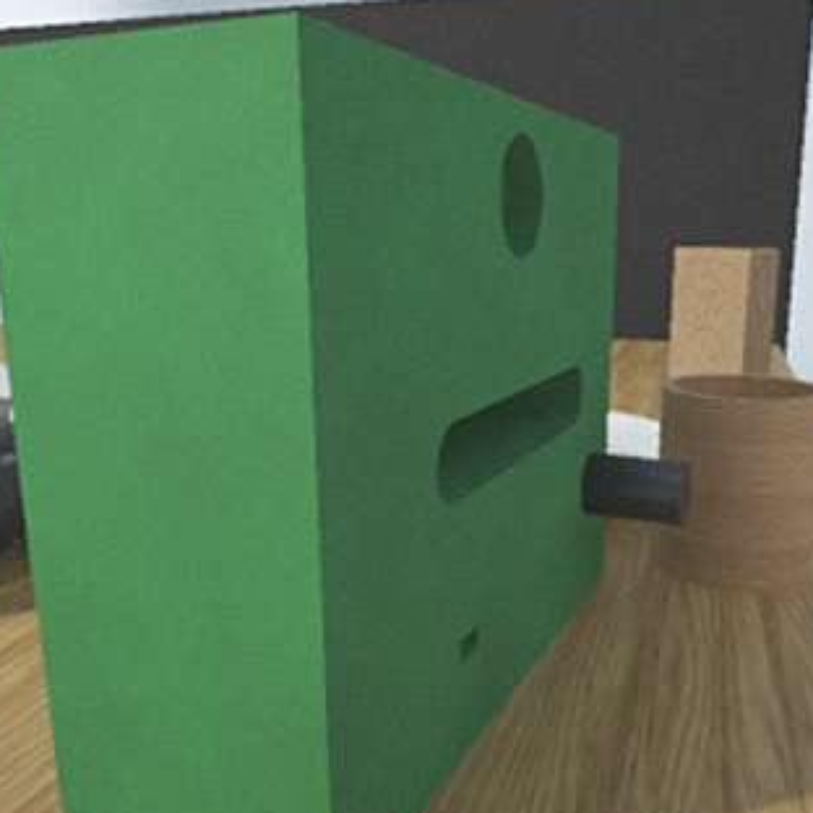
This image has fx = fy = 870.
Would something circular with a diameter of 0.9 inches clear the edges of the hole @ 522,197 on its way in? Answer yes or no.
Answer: yes
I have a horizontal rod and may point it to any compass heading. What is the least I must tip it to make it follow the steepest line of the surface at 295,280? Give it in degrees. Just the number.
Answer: 90
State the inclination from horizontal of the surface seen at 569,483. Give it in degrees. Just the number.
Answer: 89
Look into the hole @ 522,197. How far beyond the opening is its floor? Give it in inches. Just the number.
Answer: 0.5
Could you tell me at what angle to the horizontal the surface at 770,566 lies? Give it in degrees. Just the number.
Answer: 90
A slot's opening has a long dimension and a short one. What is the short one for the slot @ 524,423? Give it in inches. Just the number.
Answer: 0.8
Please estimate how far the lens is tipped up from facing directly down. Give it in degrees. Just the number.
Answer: 79
